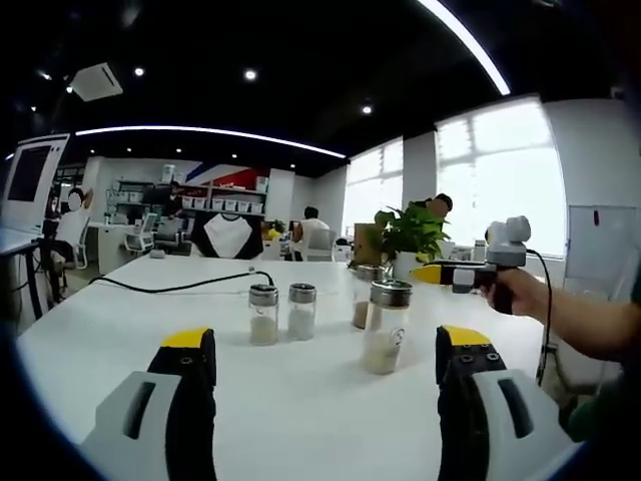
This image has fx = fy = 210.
The spot at [229, 192] and the spot at [291, 333]: distance, in mm? A rough figure will do. Answer in JSON.
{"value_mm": 4941}

Say the depth of the spot at [172, 222]. (in mm) A rough figure will do. Answer in JSON.
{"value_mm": 3131}

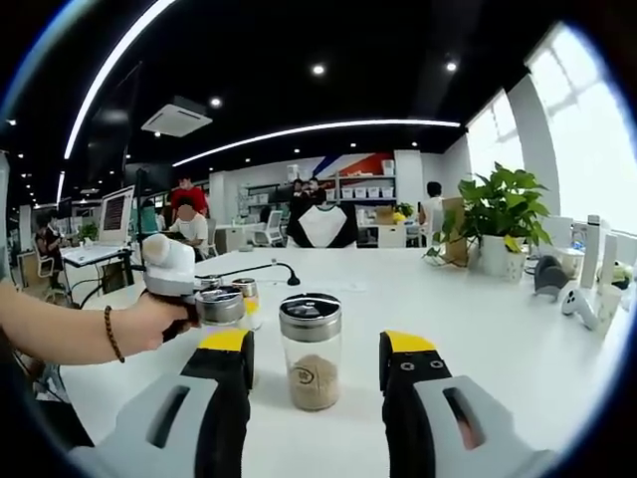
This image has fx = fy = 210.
The spot at [461, 143] and the spot at [341, 210]: distance, in mm? A rough figure will do. Answer in JSON.
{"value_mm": 3803}

Say the depth of the spot at [446, 119]. (in mm) A rough figure will do. Answer in JSON.
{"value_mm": 3048}

